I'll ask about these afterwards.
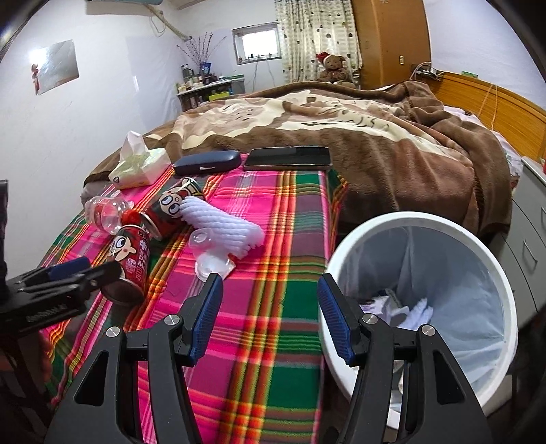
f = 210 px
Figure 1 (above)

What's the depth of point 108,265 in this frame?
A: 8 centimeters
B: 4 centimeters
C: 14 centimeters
C: 14 centimeters
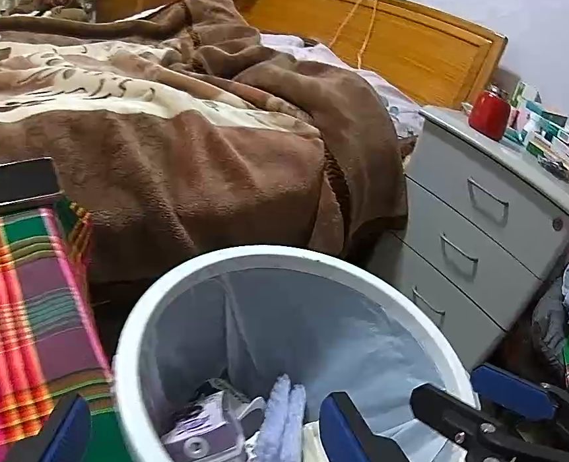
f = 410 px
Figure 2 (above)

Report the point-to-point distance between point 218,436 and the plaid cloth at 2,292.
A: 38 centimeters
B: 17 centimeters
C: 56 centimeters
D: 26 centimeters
B: 17 centimeters
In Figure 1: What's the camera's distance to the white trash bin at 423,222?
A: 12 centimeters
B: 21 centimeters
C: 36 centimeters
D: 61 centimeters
B: 21 centimeters
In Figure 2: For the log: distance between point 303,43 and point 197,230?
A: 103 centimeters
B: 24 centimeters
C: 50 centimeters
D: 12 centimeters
A: 103 centimeters
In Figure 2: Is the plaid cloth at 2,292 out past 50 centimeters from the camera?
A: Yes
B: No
B: No
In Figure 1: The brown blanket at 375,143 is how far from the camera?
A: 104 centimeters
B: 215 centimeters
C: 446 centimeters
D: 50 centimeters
D: 50 centimeters
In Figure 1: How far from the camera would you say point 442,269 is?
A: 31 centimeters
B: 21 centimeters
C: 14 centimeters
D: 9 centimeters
B: 21 centimeters
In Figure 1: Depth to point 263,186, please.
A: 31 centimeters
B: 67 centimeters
A: 31 centimeters
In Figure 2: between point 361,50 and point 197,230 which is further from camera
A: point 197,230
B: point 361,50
B: point 361,50
